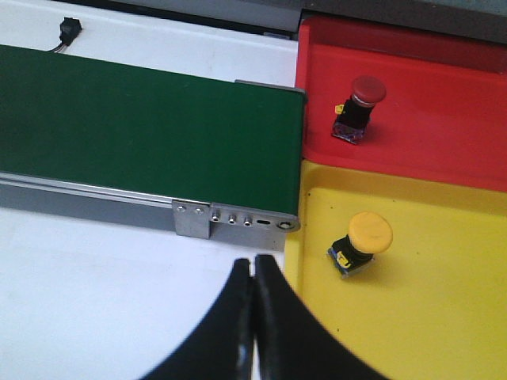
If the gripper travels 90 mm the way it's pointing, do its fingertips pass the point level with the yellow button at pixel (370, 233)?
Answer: No.
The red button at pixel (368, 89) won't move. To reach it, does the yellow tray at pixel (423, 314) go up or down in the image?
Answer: Up.
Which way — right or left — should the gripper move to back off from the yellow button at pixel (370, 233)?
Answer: Left.
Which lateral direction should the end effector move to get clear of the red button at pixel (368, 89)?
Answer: Left.
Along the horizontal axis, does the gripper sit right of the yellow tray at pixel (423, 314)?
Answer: No.
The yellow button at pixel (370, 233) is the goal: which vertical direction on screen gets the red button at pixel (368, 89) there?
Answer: Down.
